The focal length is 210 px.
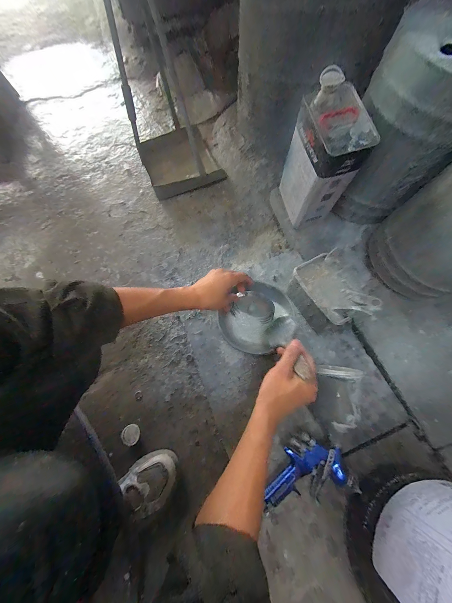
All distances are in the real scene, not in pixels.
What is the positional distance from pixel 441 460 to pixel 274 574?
15.44 inches

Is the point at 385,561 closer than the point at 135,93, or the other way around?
the point at 385,561

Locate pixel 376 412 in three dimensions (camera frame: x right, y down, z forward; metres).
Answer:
(0.330, 0.244, 0.454)

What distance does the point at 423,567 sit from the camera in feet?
0.790

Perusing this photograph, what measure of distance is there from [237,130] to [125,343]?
87.2cm

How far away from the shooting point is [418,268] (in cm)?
47.9

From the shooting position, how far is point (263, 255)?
68.6cm

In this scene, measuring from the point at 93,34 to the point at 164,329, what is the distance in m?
1.861

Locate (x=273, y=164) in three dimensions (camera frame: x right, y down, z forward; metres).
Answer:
(0.165, -0.480, 0.727)

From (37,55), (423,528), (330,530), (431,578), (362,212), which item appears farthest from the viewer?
(37,55)

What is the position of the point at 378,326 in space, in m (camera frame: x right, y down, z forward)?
(0.392, 0.064, 0.533)

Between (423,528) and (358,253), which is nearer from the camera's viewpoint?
(423,528)

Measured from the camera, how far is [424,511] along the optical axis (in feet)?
0.923

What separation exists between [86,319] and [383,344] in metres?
0.632

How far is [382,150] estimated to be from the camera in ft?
1.381

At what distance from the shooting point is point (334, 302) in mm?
450

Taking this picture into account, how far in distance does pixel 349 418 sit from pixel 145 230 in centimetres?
78.0

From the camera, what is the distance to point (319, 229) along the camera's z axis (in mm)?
632

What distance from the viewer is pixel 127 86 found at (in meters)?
0.562

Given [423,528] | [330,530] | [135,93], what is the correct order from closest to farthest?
[423,528]
[330,530]
[135,93]

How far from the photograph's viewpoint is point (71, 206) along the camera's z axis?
779 millimetres

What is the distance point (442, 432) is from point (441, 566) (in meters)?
0.303

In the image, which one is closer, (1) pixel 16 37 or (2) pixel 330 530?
(2) pixel 330 530
